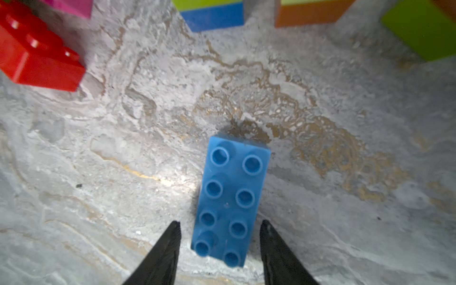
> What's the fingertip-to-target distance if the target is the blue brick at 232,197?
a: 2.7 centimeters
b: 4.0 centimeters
a: 2.7 centimeters
